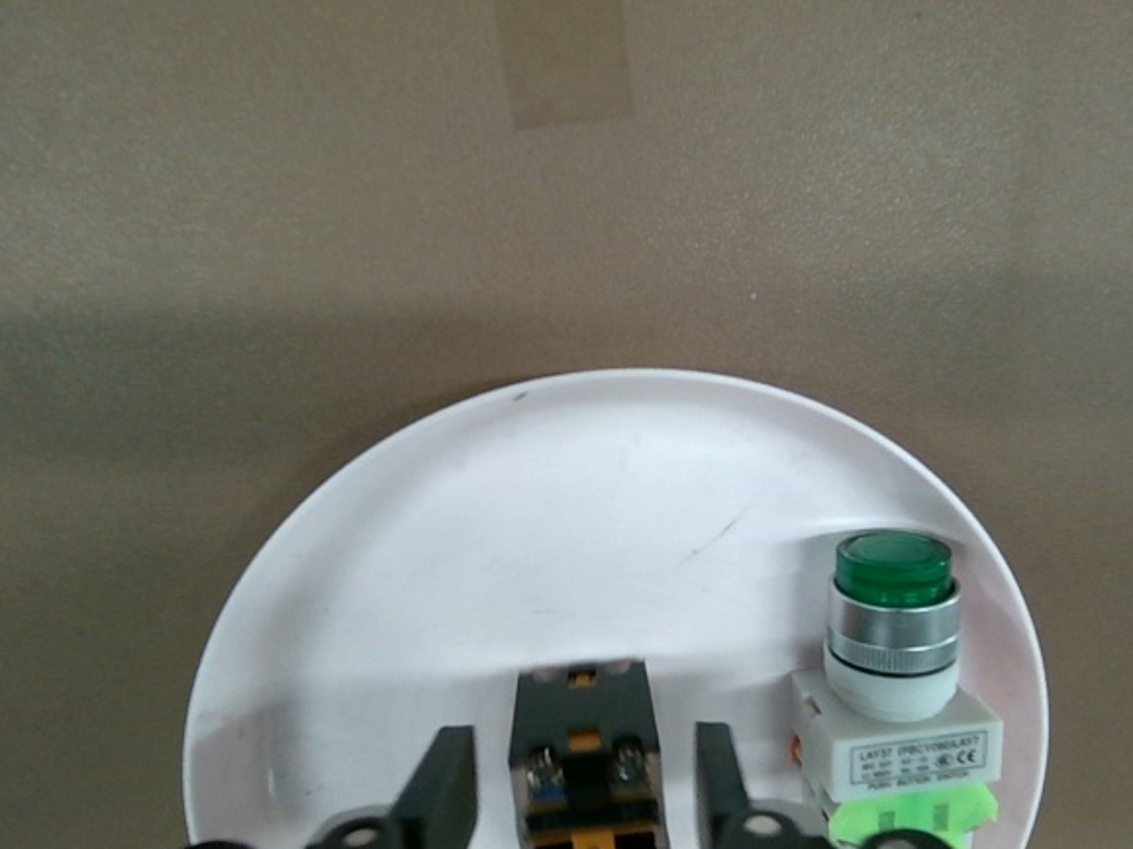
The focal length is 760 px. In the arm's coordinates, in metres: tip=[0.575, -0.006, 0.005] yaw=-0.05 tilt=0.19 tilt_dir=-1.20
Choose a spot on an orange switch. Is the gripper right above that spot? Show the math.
Orange switch: pixel (589, 785)
Going straight down, the gripper lands at: (585, 766)
Error right in the image ≈ 0.001 m
Error up in the image ≈ 0.007 m (as if seen from straight overhead; perspective puts the point's pixel below the landing spot)
Image right, in the arm's axes = (cos(yaw), sin(yaw)) = (cos(-0.05), sin(-0.05)) = (0.999, -0.050)
Image up, in the arm's axes = (-sin(yaw), cos(yaw)) = (0.050, 0.999)
Move = error right · image right + error up · image up = 0.001 · (0.999, -0.050) + 0.007 · (0.050, 0.999) = (0.001, 0.007) m
Target = tip + move = (0.575, -0.006) + (0.001, 0.007) = (0.576, 0.001) m
Length of the move = √(0.001² + 0.007²) = 0.007 m
Lined up (within 0.02 m)? 0.007 < 0.02, so yes
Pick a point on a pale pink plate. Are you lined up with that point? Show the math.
Pale pink plate: pixel (589, 510)
Going straight down, the gripper lands at: (585, 766)
Error right in the image ≈ 0.003 m
Error up in the image ≈ 0.055 m
Image right, in the arm's axes = (cos(yaw), sin(yaw)) = (cos(-0.05), sin(-0.05)) = (0.999, -0.050)
Image up, in the arm's axes = (-sin(yaw), cos(yaw)) = (0.050, 0.999)
Move = error right · image right + error up · image up = 0.003 · (0.999, -0.050) + 0.055 · (0.050, 0.999) = (0.006, 0.055) m
Target = tip + move = (0.575, -0.006) + (0.006, 0.055) = (0.581, 0.049) m
Length of the move = √(0.006² + 0.055²) = 0.055 m
Lined up (within 0.02 m)? 0.055 ≥ 0.02, so no
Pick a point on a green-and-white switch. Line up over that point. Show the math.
Green-and-white switch: pixel (894, 667)
Going straight down, the gripper lands at: (585, 766)
Error right in the image ≈ 0.062 m
Error up in the image ≈ 0.026 m
Image right, in the arm's axes = (cos(yaw), sin(yaw)) = (cos(-0.05), sin(-0.05)) = (0.999, -0.050)
Image up, in the arm's axes = (-sin(yaw), cos(yaw)) = (0.050, 0.999)
Move = error right · image right + error up · image up = 0.062 · (0.999, -0.050) + 0.026 · (0.050, 0.999) = (0.063, 0.023) m
Target = tip + move = (0.575, -0.006) + (0.063, 0.023) = (0.638, 0.017) m
Length of the move = √(0.063² + 0.023²) = 0.067 m
Lined up already (within 0.02 m)? 0.067 ≥ 0.02, so no
